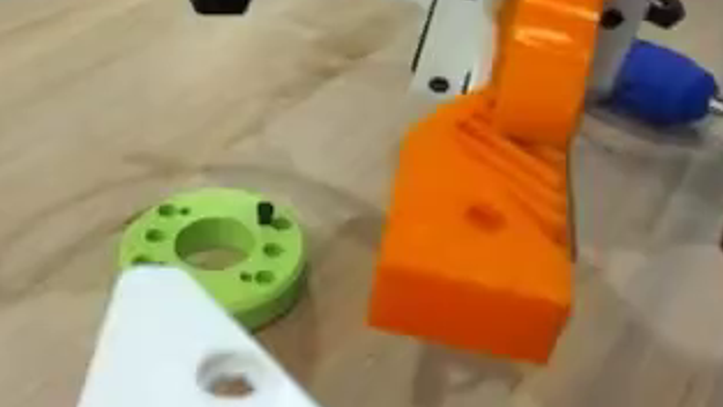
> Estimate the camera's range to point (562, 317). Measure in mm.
About 167 millimeters from the camera.
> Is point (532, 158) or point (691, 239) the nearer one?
Point (532, 158), I think.
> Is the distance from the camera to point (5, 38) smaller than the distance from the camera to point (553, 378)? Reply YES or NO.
NO
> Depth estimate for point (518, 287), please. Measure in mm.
Looks like 166 millimeters.
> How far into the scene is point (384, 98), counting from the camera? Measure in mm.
Around 532 millimeters.
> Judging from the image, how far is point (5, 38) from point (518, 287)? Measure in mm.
Around 493 millimeters.
